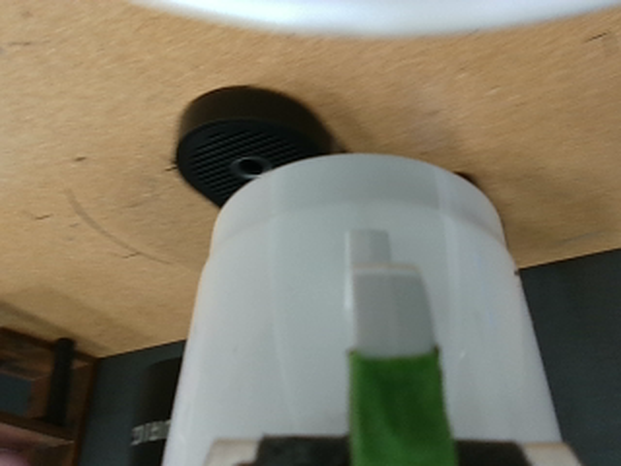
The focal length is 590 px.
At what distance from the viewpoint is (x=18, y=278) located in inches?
27.65

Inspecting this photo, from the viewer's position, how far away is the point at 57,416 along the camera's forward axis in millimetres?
816

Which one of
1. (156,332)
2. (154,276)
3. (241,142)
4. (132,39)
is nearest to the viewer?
(132,39)

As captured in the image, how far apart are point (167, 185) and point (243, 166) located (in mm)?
108

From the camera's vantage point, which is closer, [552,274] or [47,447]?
[552,274]

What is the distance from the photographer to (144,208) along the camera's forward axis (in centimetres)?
56.4

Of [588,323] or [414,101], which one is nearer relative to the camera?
[414,101]

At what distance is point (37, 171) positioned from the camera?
1.691 ft

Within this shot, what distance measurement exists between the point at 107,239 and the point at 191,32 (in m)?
0.306

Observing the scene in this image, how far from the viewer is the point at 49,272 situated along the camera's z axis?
68.8cm

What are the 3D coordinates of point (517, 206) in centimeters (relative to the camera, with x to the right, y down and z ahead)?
(18.2, -2.3, 55.2)

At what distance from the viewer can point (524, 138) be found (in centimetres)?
46.8

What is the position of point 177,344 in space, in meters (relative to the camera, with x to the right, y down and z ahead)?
(-0.212, 0.167, 0.881)

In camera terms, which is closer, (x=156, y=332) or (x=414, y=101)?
(x=414, y=101)

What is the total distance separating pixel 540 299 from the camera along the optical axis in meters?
0.643

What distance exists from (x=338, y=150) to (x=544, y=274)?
12.48 inches

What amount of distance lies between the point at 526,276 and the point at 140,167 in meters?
0.423

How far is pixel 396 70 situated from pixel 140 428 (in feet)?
0.904

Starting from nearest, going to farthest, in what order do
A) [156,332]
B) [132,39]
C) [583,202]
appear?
1. [132,39]
2. [583,202]
3. [156,332]

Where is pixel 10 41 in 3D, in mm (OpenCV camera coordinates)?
(-202, -124, 389)

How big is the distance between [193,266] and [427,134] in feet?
1.074

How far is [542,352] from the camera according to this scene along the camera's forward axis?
0.623 metres

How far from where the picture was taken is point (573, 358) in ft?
1.984
